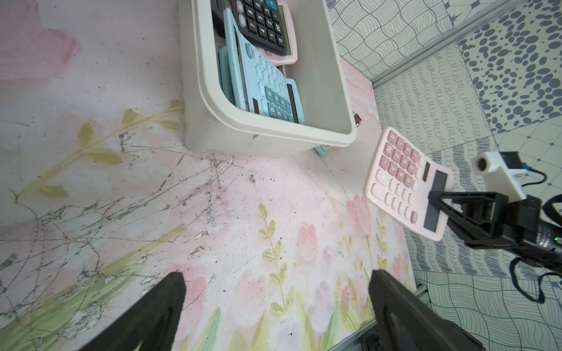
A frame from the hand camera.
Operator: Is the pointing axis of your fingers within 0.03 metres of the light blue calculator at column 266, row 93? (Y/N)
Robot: N.
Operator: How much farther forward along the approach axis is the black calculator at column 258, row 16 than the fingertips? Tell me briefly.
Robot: Roughly 0.285 metres ahead of the tips.
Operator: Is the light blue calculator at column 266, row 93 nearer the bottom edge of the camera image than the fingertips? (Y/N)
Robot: N.
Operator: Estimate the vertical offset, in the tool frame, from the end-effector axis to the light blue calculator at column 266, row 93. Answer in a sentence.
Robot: For the arm to point straight at the light blue calculator at column 266, row 93, its up/down shift in the gripper's own frame is 0.057 metres up.
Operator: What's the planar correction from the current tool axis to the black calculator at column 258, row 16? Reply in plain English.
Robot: Needs 0.027 metres to the left and 0.146 metres up to point at the black calculator at column 258, row 16.
